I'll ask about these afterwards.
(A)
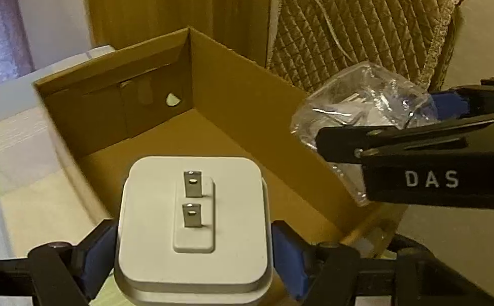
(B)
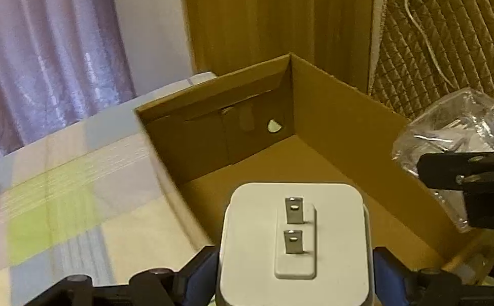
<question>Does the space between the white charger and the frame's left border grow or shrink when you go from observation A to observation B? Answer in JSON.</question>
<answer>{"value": "grow"}</answer>
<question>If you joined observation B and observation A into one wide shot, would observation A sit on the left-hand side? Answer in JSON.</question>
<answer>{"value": "no"}</answer>
